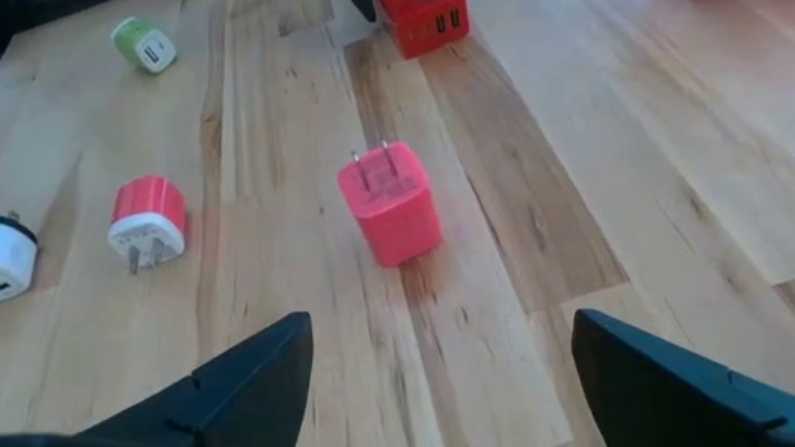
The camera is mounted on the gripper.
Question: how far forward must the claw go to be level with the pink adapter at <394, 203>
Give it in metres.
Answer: 0.090 m

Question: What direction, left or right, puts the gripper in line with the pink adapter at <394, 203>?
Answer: left

